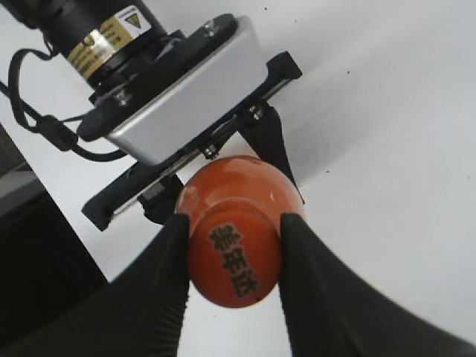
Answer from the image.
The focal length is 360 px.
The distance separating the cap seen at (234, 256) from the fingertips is 1.8 centimeters.
